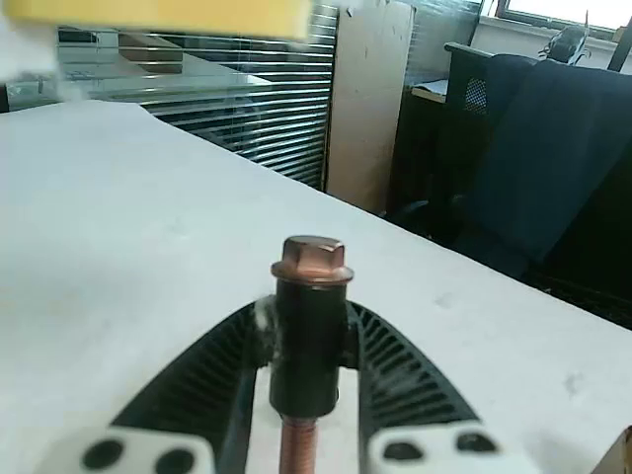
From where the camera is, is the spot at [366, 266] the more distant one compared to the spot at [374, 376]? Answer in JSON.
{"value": true}
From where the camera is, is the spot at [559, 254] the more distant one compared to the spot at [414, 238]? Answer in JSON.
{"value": true}
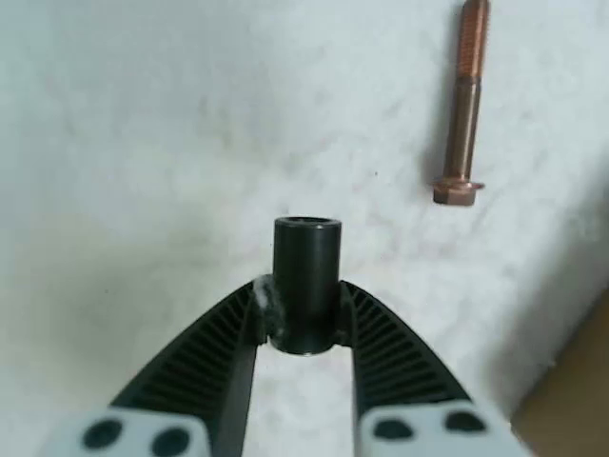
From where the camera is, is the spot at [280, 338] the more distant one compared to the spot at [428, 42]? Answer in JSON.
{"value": false}
